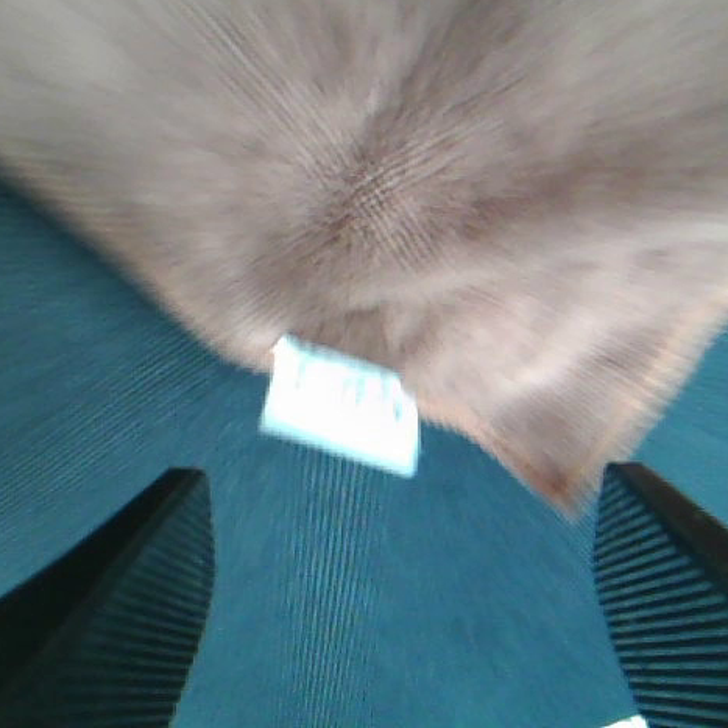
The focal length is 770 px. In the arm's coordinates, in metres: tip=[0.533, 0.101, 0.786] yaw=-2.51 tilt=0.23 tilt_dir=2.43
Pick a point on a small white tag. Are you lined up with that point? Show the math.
Small white tag: at (340, 404)
Where the gripper would land: (386, 327)
Offset right in the picture ~ -0.010 m
Offset up in the picture ~ -0.021 m
Picture right, in the arm's axes = (cos(yaw), sin(yaw)) = (cos(-2.51), sin(-2.51)) = (-0.807, -0.590)
Picture up, in the arm's axes = (-sin(yaw), cos(yaw)) = (0.590, -0.807)
Move = offset right * picture right + offset up * picture up = -0.010 * (-0.807, -0.590) + (-0.021) * (0.590, -0.807) = (-0.004, 0.023) m
New position = tip + move = (0.533, 0.101) + (-0.004, 0.023) = (0.529, 0.124) m
Distance to move = sqrt((-0.004)**2 + 0.023**2) = 0.023 m
Lined up (within 0.02 m)? 0.023 >= 0.02, so no
